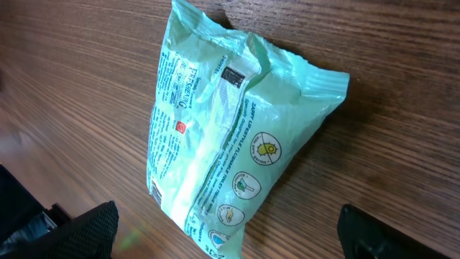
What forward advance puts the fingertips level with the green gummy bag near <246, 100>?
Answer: ~0.3 inches
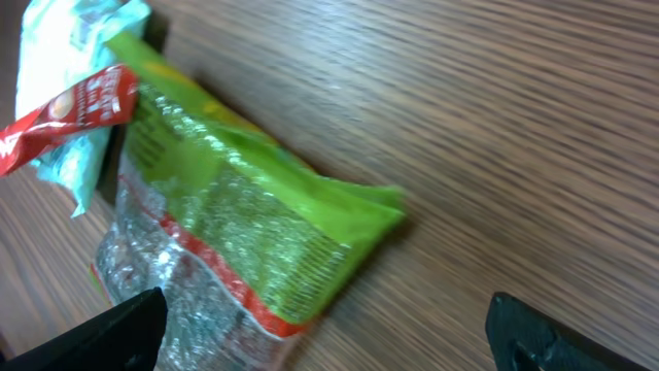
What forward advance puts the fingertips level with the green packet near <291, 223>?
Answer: ~1.1 inches
